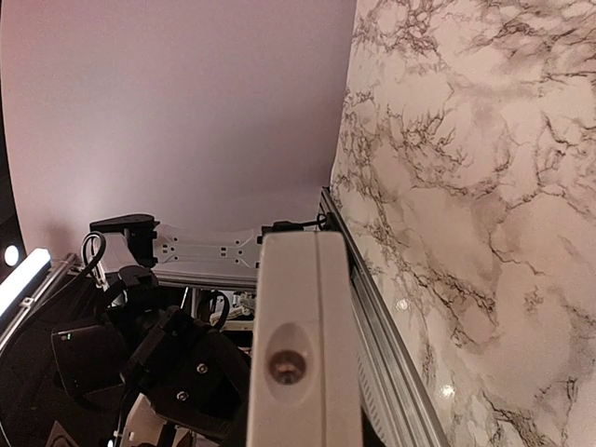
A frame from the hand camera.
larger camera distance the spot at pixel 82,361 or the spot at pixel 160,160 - The spot at pixel 160,160
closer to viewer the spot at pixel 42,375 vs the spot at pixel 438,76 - The spot at pixel 438,76
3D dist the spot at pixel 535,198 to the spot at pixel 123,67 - 775 millimeters
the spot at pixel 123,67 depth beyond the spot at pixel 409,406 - 330 millimeters
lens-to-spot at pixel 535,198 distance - 157 millimeters
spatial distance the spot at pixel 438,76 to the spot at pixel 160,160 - 631 millimeters
